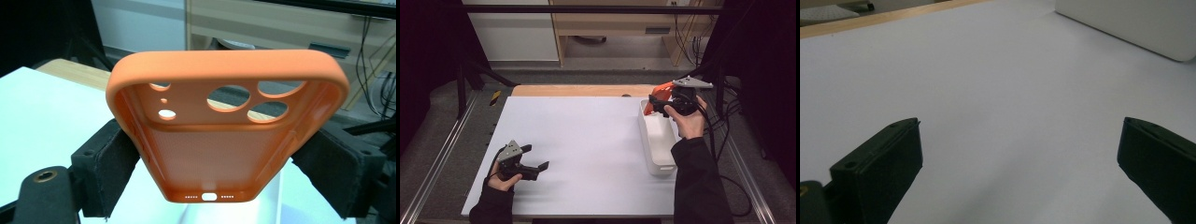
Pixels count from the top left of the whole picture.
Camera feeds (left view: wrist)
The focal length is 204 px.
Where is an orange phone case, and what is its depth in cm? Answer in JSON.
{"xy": [224, 135], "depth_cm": 8.7}
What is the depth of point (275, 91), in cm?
150.2
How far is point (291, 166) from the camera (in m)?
0.35
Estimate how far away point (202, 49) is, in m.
1.75
